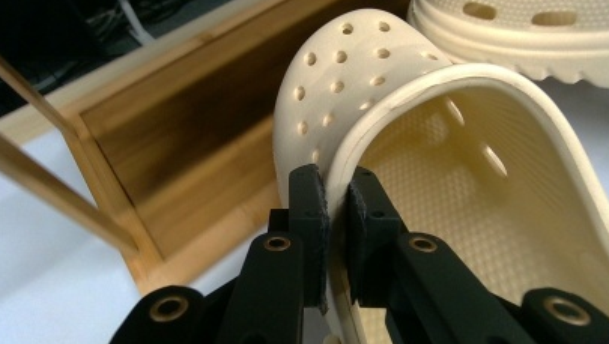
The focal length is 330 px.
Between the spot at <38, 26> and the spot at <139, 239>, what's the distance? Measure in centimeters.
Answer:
169.5 cm
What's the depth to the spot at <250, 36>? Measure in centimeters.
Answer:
33.5 cm
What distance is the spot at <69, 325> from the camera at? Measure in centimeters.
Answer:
19.7 cm
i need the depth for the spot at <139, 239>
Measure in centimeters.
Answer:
21.2 cm
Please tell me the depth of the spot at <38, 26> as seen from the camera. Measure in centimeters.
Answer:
137.4 cm
